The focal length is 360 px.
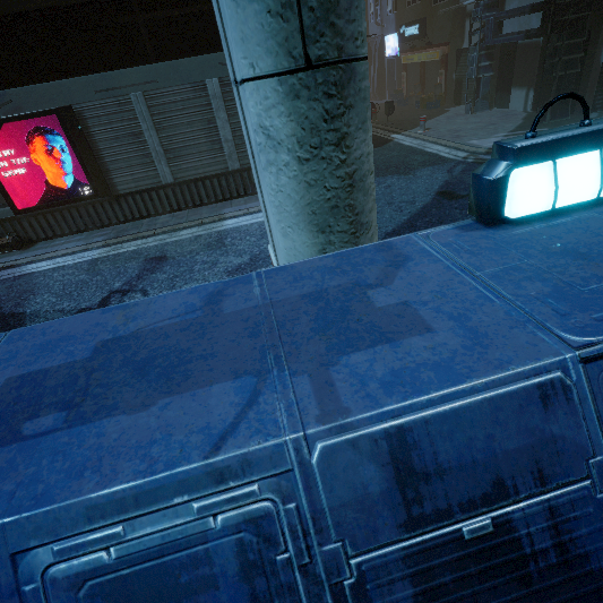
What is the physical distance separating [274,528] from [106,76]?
11070 millimetres

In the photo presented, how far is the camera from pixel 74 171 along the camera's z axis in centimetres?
994

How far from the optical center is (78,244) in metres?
9.74

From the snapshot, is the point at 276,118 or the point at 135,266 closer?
the point at 276,118

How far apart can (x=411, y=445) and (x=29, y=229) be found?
12.4 m

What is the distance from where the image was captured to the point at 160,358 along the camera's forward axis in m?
1.54

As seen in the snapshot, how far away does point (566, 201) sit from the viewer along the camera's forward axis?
1980 mm

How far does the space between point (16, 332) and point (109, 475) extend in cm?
133

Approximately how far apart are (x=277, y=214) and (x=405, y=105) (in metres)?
24.5

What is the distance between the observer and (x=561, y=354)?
3.82 feet

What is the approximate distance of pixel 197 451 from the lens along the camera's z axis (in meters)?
1.10

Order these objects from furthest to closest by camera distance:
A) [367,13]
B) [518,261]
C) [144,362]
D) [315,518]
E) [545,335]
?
[367,13], [518,261], [144,362], [545,335], [315,518]

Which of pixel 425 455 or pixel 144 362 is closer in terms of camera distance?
pixel 425 455

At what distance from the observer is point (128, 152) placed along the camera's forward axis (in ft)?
32.5

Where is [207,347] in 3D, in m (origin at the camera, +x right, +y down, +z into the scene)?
(-0.40, 0.20, 1.54)

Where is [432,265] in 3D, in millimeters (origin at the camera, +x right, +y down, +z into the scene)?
(663, -178, 1808)

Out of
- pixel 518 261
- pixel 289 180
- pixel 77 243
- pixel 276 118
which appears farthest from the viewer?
pixel 77 243

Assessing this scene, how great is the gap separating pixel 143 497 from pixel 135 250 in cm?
868

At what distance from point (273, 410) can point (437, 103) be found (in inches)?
909

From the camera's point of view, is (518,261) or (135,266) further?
(135,266)

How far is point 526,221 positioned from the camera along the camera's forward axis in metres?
2.05

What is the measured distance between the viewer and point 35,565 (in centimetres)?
101

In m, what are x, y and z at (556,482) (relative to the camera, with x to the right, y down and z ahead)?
(0.82, 0.58, 1.11)
